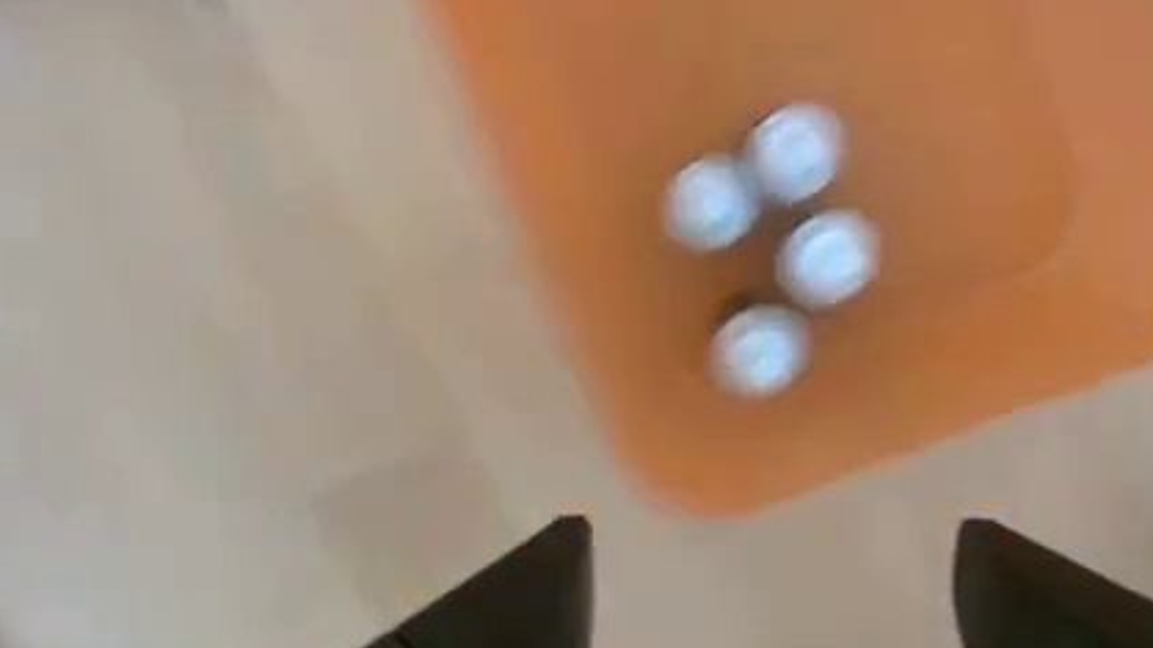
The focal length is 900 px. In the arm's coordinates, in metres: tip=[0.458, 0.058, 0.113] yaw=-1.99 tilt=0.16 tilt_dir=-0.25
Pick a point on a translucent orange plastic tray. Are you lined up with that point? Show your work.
Translucent orange plastic tray: at (1118, 180)
Going straight down, the gripper lands at: (760, 405)
Offset right in the image ≈ 0.085 m
Offset up in the image ≈ 0.055 m
Image right, in the arm's axes = (cos(yaw), sin(yaw)) = (cos(-1.99), sin(-1.99)) = (-0.407, -0.913)
Image up, in the arm's axes = (-sin(yaw), cos(yaw)) = (0.913, -0.407)
Move = offset right · image right + offset up · image up = 0.085 · (-0.407, -0.913) + 0.055 · (0.913, -0.407) = (0.016, -0.100) m
Target = tip + move = (0.458, 0.058) + (0.016, -0.100) = (0.474, -0.042) m
Length of the move = √(0.016² + (-0.100)²) = 0.101 m
Lined up (within 0.02 m)? 0.101 ≥ 0.02, so no
